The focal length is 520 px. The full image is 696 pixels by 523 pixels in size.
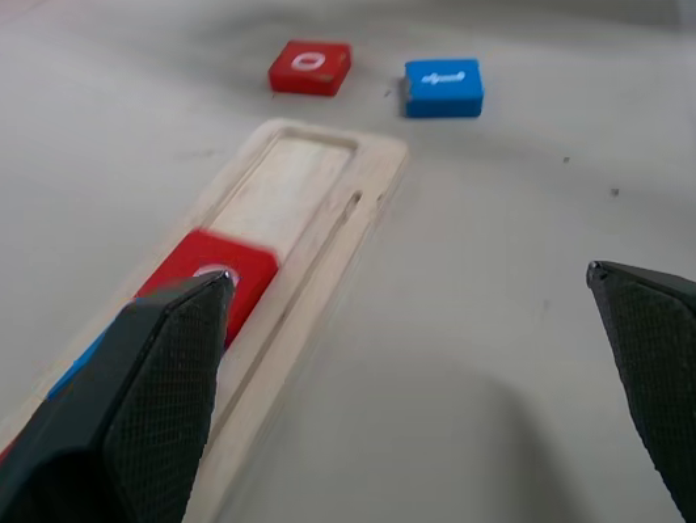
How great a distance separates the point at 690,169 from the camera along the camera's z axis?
0.17 m

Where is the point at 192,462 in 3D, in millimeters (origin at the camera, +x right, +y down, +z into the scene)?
(-24, 31, 79)

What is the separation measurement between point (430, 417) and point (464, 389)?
11 millimetres

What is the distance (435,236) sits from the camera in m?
0.16

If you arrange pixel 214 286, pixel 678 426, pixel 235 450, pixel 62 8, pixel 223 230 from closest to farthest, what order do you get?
pixel 678 426 → pixel 214 286 → pixel 235 450 → pixel 223 230 → pixel 62 8

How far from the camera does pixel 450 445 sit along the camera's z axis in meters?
0.12

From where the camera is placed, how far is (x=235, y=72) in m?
0.24

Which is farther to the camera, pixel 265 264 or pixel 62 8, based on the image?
pixel 62 8

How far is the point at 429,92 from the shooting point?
0.666ft

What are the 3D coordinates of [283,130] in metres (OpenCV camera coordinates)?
(-0.025, -0.051, 0.203)

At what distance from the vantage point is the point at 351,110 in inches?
8.44

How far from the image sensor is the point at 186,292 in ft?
0.29

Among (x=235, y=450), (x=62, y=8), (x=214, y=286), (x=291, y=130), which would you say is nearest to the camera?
(x=214, y=286)

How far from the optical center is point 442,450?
11.8cm

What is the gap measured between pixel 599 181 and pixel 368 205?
0.261 ft

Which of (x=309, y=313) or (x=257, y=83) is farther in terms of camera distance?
(x=257, y=83)

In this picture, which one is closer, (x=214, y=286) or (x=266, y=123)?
(x=214, y=286)

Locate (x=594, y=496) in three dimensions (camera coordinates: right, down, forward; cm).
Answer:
(5.2, 5.0, 10.6)

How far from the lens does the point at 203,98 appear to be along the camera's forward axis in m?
0.23

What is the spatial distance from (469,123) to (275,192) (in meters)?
0.08

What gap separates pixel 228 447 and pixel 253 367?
21 mm

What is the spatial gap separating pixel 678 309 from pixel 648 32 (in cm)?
22.9

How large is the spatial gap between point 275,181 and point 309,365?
0.244ft
